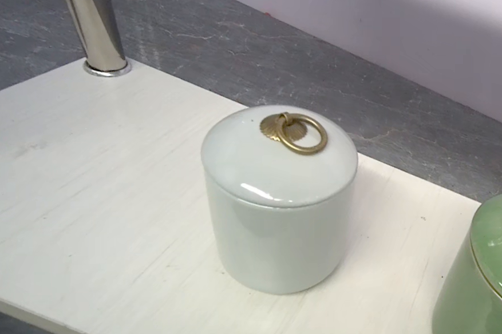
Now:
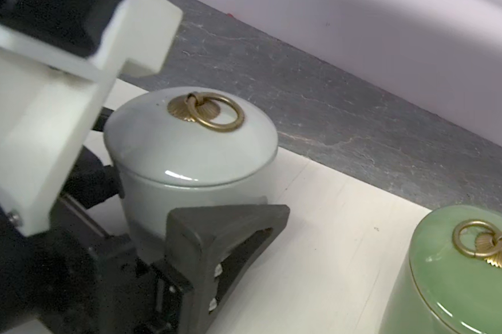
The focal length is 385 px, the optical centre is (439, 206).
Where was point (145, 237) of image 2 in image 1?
moved
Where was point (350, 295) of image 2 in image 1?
[403, 281]
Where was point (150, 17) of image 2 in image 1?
moved
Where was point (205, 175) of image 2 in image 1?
moved
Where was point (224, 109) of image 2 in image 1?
moved
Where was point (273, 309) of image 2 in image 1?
[333, 293]
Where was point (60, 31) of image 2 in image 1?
moved
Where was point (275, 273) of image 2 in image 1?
[332, 259]
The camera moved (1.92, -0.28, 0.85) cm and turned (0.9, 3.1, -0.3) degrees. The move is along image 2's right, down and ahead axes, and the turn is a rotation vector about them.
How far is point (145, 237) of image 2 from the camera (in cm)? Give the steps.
Same point in image 1: it moved, so can't triangulate
Depth ≈ 17.5 cm
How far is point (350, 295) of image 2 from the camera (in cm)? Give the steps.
Same point in image 1: (403, 281)
Lens distortion: small, but non-square pixels can throw off triangulation
Depth ≈ 25.4 cm
